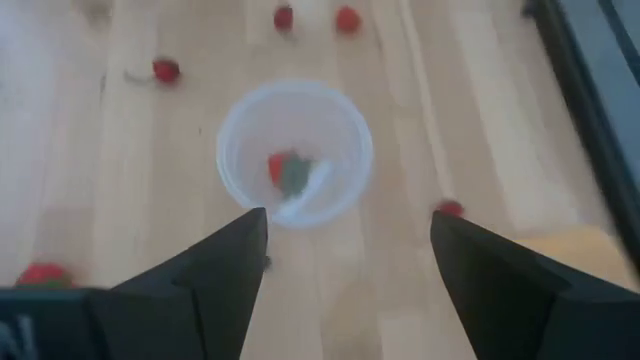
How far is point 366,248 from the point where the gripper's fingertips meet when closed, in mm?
193

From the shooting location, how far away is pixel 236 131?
23.9 centimetres

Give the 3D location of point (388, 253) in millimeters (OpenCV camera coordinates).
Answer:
(60, 68, 295)

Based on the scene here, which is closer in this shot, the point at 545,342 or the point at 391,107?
the point at 545,342

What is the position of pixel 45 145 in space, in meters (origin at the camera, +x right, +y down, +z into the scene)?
(-0.264, -0.032, 0.303)

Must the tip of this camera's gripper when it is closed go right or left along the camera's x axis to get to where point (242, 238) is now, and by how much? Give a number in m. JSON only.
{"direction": "left", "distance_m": 0.031}

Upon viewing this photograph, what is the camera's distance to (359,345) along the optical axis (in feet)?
0.889

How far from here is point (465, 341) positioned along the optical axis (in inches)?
10.92

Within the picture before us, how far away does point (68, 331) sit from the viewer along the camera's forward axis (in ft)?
0.116

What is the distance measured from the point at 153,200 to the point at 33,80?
183mm

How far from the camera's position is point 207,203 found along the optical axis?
297 mm

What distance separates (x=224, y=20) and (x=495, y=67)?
1.011 ft

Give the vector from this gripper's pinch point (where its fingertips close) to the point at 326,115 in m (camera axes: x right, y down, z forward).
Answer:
(-0.008, -0.072, 0.160)

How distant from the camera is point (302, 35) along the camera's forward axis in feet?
1.171

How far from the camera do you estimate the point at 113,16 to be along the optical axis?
0.350 m

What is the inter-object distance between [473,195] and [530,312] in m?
0.275

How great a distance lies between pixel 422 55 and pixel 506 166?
15.0 centimetres

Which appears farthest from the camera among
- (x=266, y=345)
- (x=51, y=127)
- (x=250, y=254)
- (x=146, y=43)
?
(x=146, y=43)

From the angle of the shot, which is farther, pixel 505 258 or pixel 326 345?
pixel 326 345

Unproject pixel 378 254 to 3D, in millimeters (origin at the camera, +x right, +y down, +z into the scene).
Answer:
(51, 68, 294)

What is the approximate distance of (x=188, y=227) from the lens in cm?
29.0

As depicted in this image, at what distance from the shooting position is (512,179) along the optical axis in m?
0.324

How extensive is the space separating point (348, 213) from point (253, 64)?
7.35 inches

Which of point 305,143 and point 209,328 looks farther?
point 305,143

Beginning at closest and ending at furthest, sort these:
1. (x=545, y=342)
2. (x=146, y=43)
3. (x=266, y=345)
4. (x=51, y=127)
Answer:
(x=545, y=342) → (x=266, y=345) → (x=51, y=127) → (x=146, y=43)

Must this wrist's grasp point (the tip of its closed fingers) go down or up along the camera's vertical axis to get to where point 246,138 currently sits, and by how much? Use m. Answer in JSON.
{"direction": "up", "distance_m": 0.051}

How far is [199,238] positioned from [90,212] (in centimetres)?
10.2
